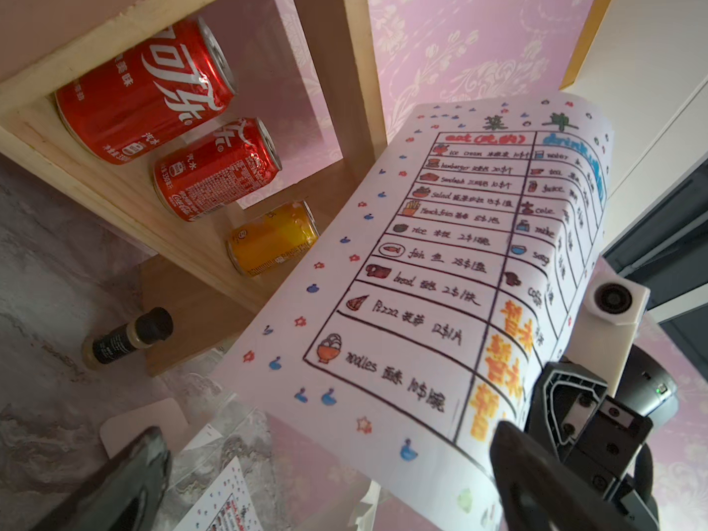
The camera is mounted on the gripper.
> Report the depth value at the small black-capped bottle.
About 41.8 centimeters.
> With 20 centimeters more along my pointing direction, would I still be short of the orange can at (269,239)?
Yes.
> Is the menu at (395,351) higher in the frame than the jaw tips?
Yes.
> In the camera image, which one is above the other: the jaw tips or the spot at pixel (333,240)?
The spot at pixel (333,240).
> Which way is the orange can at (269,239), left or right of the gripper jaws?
Left.
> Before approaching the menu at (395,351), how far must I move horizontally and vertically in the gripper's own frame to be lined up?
3.0 centimeters right and 2.0 centimeters down.
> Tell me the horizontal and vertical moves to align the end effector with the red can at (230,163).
9.2 centimeters left and 1.6 centimeters up.
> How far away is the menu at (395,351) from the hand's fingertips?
About 6.6 centimeters.
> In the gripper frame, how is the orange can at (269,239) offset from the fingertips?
7.6 centimeters left, 9.1 centimeters down and 31.9 centimeters forward.
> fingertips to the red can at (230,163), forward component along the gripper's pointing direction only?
About 24.5 centimeters.
